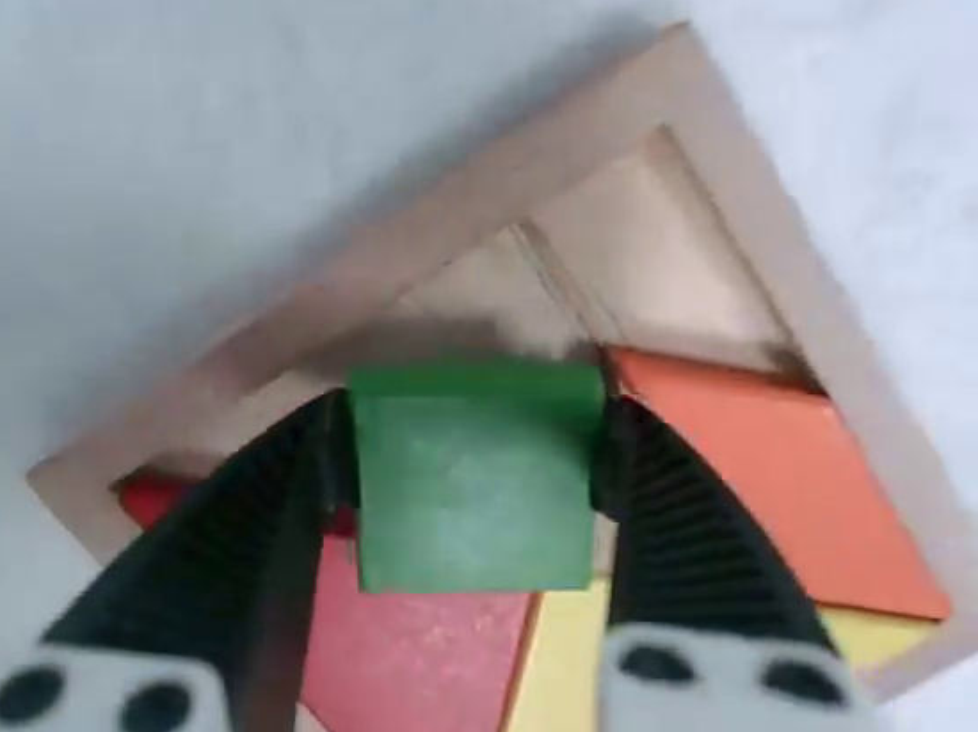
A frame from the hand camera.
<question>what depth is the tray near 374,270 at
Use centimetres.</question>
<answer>around 11.7 centimetres</answer>
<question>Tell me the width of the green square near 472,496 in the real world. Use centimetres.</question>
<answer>around 3.4 centimetres</answer>
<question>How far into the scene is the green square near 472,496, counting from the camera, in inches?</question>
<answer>around 4.7 inches</answer>
